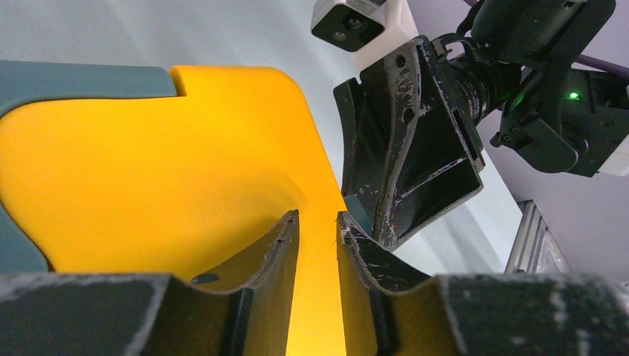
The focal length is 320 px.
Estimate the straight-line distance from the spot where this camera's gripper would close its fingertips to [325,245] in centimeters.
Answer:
2.3

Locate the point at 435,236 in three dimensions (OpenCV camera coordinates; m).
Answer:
(0.174, 0.085, 0.469)

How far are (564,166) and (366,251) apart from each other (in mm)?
228

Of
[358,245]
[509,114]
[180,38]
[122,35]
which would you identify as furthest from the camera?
[180,38]

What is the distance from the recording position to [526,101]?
232mm

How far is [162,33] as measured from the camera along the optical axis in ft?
0.991

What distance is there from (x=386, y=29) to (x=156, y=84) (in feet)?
0.499

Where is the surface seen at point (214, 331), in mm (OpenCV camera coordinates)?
(-16, 23, 48)

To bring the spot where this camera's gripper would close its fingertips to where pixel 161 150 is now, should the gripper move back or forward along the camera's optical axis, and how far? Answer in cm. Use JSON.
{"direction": "back", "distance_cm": 2.4}

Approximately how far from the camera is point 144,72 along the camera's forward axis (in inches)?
5.10

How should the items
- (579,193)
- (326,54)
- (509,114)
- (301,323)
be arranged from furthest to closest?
(579,193) > (326,54) > (509,114) > (301,323)

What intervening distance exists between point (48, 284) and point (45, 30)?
0.305m

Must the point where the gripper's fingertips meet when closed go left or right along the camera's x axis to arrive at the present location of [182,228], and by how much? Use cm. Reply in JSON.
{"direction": "left", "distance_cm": 5.1}

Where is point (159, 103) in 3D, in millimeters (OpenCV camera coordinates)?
(-64, -30, 129)

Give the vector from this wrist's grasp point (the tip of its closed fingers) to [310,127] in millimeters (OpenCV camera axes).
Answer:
(-2, -47, 28)

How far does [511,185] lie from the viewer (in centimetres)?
73.5

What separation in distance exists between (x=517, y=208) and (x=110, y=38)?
29.52 inches

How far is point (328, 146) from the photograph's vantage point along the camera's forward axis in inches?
15.30

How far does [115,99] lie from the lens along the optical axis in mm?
119

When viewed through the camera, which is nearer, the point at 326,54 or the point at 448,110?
the point at 448,110

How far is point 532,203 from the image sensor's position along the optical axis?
724 mm

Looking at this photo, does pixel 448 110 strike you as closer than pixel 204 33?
Yes

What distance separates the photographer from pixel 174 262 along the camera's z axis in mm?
118

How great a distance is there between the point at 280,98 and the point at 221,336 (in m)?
0.136

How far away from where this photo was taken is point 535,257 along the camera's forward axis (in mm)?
649

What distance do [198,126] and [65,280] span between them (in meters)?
0.110
